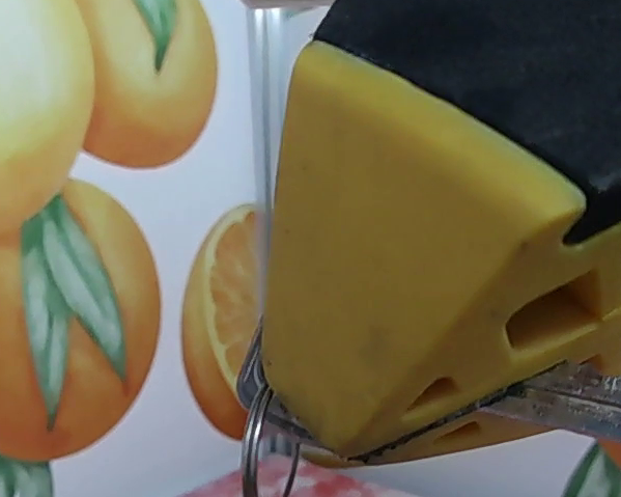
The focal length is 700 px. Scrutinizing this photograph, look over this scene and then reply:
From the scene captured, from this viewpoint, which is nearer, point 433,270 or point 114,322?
point 433,270

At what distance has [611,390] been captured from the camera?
0.069 metres

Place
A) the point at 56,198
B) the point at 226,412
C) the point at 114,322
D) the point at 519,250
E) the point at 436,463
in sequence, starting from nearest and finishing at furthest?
1. the point at 519,250
2. the point at 56,198
3. the point at 114,322
4. the point at 436,463
5. the point at 226,412

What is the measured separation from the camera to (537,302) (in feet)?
0.213

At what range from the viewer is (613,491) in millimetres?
640

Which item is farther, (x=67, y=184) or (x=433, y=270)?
(x=67, y=184)

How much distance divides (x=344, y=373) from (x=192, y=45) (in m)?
0.742

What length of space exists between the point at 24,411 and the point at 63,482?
3.57 inches

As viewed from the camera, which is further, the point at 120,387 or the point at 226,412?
the point at 226,412

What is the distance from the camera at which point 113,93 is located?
67.4cm

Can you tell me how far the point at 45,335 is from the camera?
61.9cm

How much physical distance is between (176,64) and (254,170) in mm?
169

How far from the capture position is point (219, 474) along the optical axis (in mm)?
817

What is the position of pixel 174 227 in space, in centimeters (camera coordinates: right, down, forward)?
(-14.4, -2.3, 74.7)

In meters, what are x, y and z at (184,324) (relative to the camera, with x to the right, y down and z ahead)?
(-0.139, 0.083, 0.765)

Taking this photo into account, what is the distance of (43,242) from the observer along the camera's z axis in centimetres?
61.6

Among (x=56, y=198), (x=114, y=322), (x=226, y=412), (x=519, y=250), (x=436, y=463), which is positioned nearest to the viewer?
(x=519, y=250)

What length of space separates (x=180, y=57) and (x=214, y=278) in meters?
0.255

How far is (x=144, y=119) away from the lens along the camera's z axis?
0.709 meters

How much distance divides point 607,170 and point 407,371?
0.025 meters

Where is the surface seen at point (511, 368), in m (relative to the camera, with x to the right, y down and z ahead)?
(0.020, 0.011, 0.065)

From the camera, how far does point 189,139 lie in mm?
759

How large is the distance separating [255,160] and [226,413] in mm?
307
